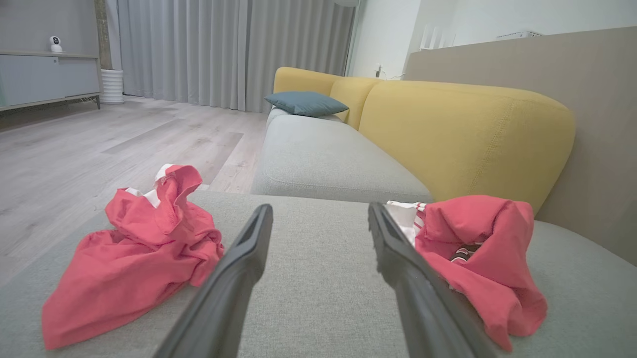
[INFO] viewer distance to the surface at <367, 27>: 2.69 metres
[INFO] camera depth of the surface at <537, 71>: 0.83 metres
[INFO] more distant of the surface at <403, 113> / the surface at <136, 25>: The surface at <136, 25>
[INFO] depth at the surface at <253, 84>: 3.46 metres
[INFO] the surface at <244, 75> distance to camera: 3.36 metres
